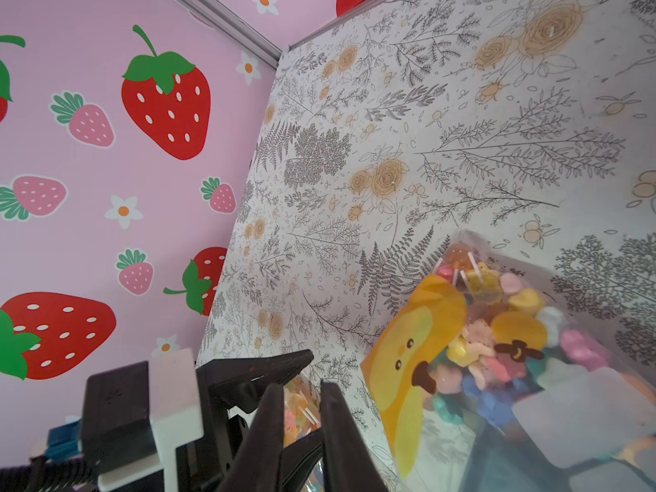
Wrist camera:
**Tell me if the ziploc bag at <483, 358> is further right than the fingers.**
yes

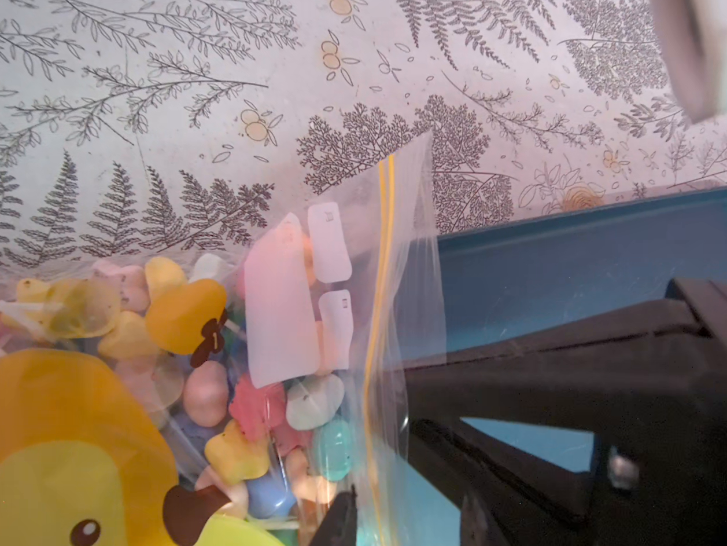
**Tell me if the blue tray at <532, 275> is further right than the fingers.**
yes

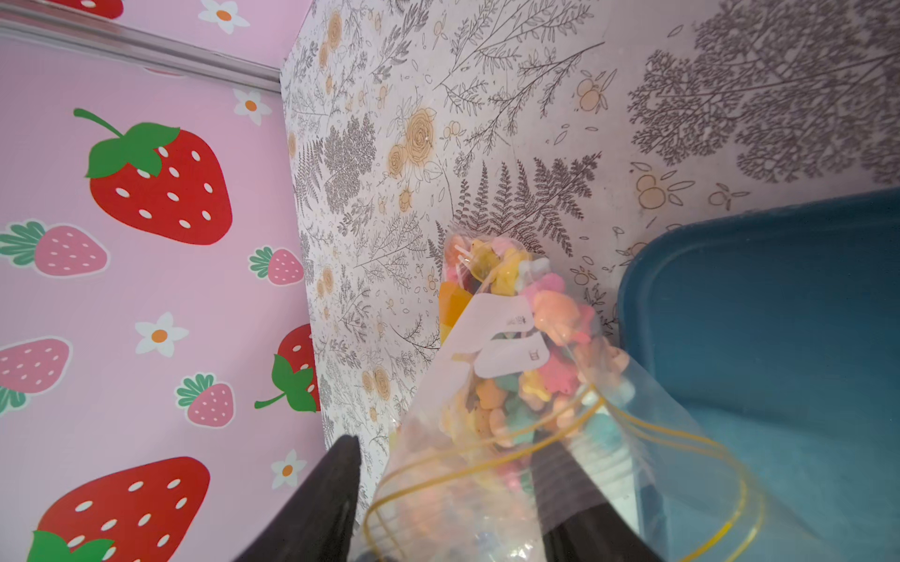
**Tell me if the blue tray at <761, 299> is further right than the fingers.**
yes

